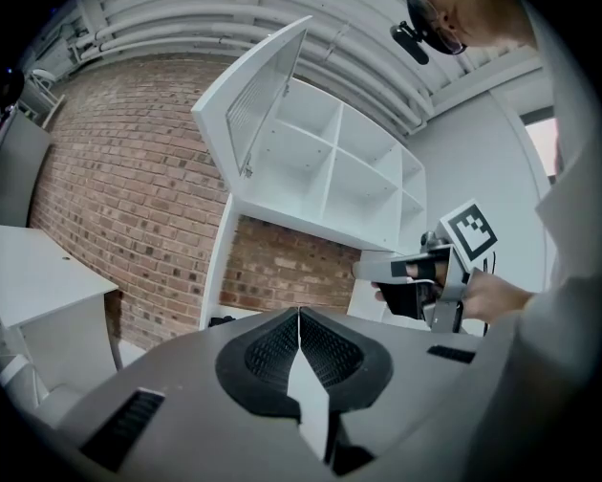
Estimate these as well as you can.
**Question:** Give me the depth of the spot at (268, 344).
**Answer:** 0.071 m

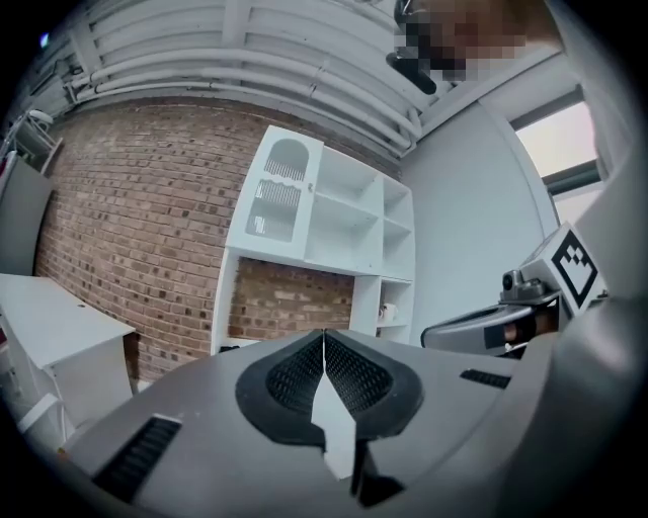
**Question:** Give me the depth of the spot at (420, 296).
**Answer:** 1.123 m

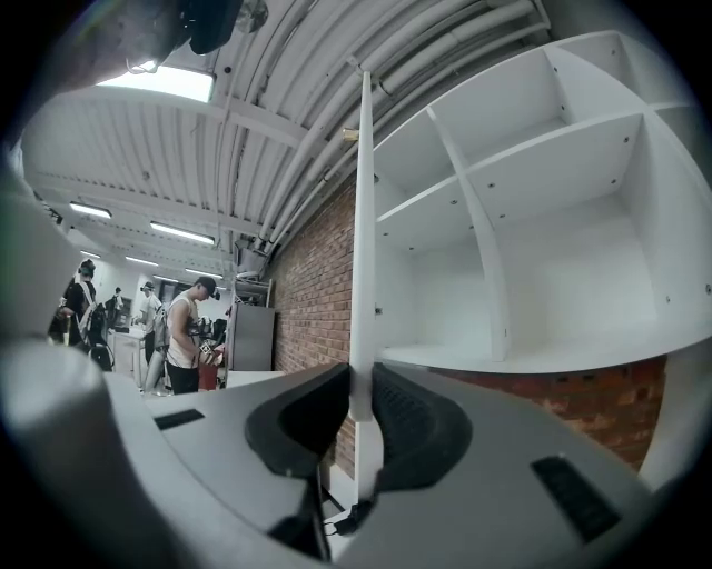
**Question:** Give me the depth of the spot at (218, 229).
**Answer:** 2.352 m

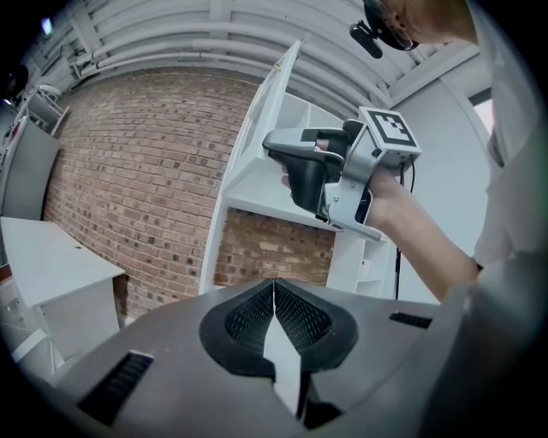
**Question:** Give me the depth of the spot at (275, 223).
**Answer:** 0.791 m

